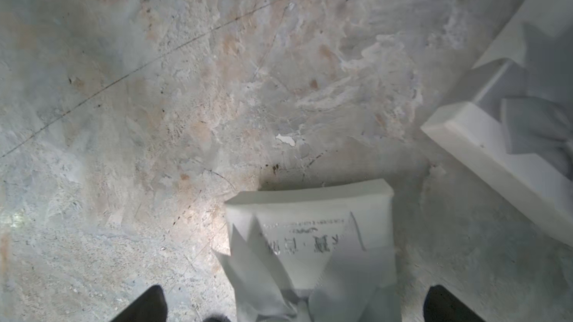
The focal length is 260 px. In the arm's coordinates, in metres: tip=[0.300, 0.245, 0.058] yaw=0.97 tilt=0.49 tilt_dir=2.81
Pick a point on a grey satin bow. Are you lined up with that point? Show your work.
Grey satin bow: at (322, 316)
Where the gripper would land: (296, 279)
Error right in the picture ≈ 0.012 m
Error up in the picture ≈ -0.012 m
Picture right, in the arm's axes = (cos(yaw), sin(yaw)) = (cos(0.97), sin(0.97)) = (0.565, 0.825)
Picture up, in the arm's axes = (-sin(yaw), cos(yaw)) = (-0.825, 0.565)
Move = error right · picture right + error up · picture up = 0.012 · (0.565, 0.825) + (-0.012) · (-0.825, 0.565) = (0.017, 0.003) m
Target = tip + move = (0.300, 0.245) + (0.017, 0.003) = (0.317, 0.248) m
Length of the move = √(0.017² + 0.003²) = 0.017 m
Lined up (within 0.02 m)? 0.017 < 0.02, so yes
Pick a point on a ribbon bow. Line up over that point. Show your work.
Ribbon bow: at (543, 119)
Where the gripper would land: (296, 279)
Error right in the picture ≈ 0.093 m
Error up in the picture ≈ 0.062 m
Picture right, in the arm's axes = (cos(yaw), sin(yaw)) = (cos(0.97), sin(0.97)) = (0.565, 0.825)
Picture up, in the arm's axes = (-sin(yaw), cos(yaw)) = (-0.825, 0.565)
Move = error right · picture right + error up · picture up = 0.093 · (0.565, 0.825) + 0.062 · (-0.825, 0.565) = (0.001, 0.112) m
Target = tip + move = (0.300, 0.245) + (0.001, 0.112) = (0.301, 0.357) m
Length of the move = √(0.001² + 0.112²) = 0.112 m
Lined up to begin with (within 0.02 m)? 0.112 ≥ 0.02, so no
